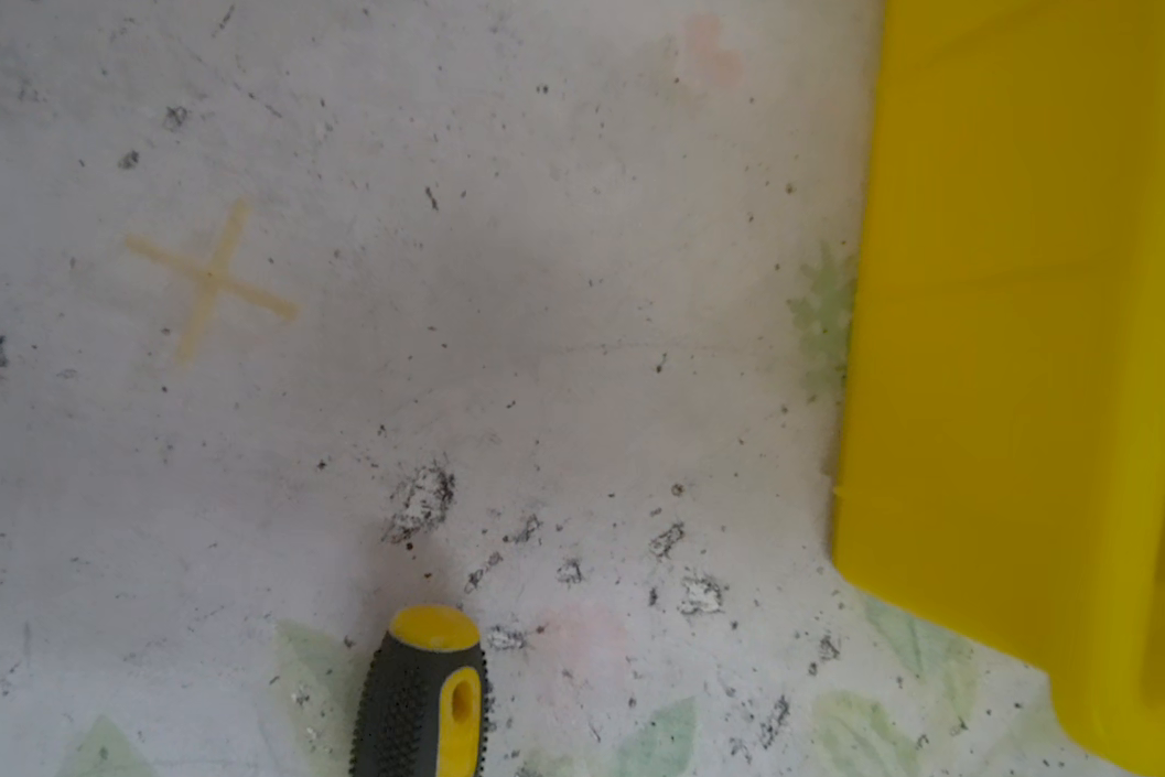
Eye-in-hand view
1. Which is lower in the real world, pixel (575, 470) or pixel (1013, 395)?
pixel (575, 470)
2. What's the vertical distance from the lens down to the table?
approximately 16.1 cm
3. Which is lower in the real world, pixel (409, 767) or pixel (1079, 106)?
pixel (409, 767)
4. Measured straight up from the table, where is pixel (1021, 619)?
approximately 6.1 cm
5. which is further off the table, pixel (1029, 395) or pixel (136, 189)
pixel (1029, 395)
